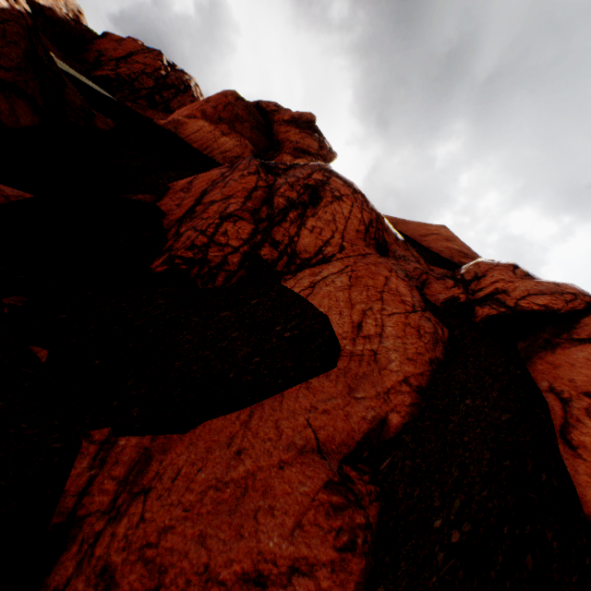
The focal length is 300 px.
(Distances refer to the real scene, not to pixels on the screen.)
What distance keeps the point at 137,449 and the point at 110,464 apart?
0.26 metres

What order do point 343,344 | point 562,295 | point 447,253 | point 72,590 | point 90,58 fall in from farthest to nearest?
point 90,58
point 447,253
point 562,295
point 343,344
point 72,590

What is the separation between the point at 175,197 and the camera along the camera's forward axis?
789 cm

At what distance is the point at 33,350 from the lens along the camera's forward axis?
3740 millimetres

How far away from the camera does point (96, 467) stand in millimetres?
2977

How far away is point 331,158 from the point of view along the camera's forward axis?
72.1 feet

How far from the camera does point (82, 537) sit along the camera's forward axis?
2.56 meters

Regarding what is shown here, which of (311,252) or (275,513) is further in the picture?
(311,252)

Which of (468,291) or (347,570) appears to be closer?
(347,570)

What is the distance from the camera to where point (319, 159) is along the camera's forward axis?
21.1 metres

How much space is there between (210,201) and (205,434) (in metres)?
4.98

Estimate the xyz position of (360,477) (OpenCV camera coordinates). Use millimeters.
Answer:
(715, 2002, 3244)

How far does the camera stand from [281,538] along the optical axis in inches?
102

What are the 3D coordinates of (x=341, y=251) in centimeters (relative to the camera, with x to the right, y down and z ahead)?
(95, -91, 616)

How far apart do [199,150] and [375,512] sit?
21.0 m

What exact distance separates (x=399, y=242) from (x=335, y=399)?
193 inches

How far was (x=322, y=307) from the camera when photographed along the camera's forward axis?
5.18 metres

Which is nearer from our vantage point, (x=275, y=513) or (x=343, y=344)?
(x=275, y=513)

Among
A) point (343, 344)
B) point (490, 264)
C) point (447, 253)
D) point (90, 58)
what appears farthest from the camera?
point (90, 58)

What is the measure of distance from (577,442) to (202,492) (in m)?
4.75

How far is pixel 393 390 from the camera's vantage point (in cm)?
404

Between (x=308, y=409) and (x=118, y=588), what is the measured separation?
2.20 meters

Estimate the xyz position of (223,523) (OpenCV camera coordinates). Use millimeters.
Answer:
(-646, 2030, 2635)
